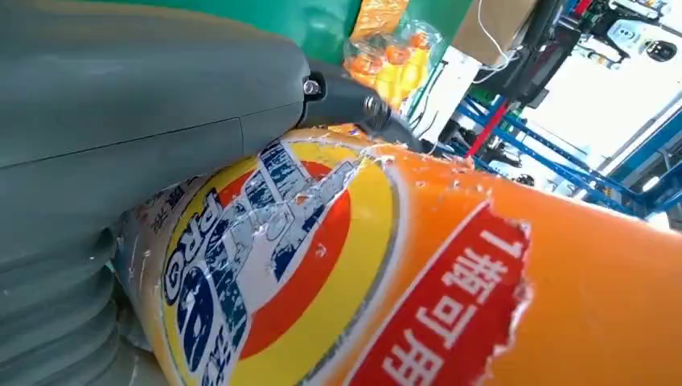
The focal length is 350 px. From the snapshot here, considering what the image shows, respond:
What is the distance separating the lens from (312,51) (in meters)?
0.444
